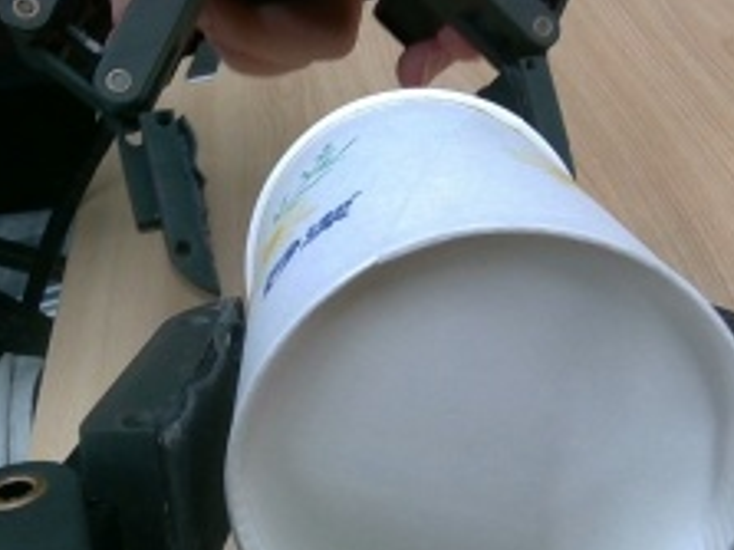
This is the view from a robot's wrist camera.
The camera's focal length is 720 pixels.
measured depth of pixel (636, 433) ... 71 millimeters.
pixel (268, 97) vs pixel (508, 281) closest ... Pixel (508, 281).
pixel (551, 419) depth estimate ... 71 millimeters.
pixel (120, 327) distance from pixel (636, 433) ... 286 millimeters.
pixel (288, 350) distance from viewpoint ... 69 millimeters.
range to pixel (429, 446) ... 71 millimeters.
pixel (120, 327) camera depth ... 322 millimeters.
